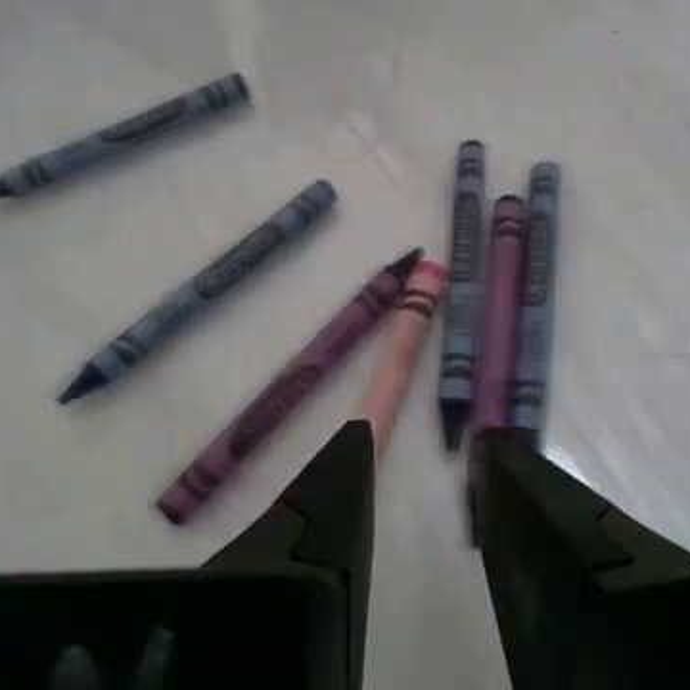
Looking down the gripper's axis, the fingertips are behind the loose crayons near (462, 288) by 59 mm.
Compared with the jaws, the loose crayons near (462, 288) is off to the right.
